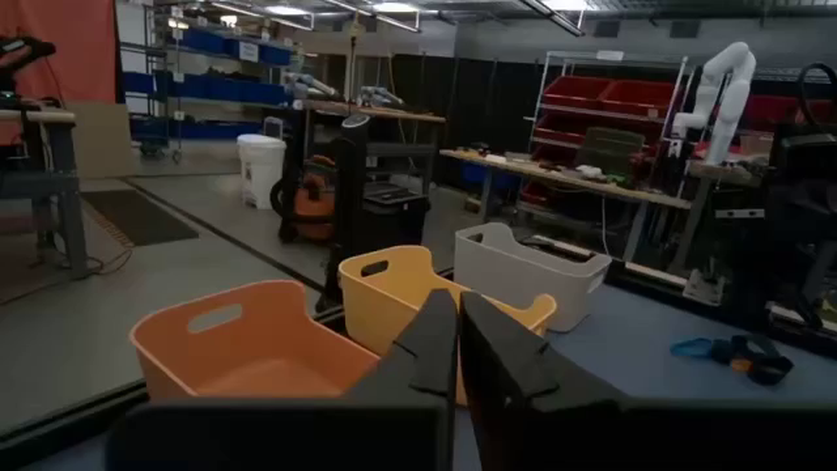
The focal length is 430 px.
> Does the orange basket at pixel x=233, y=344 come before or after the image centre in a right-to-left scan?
After.
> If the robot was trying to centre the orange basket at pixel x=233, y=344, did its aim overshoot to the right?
Yes.
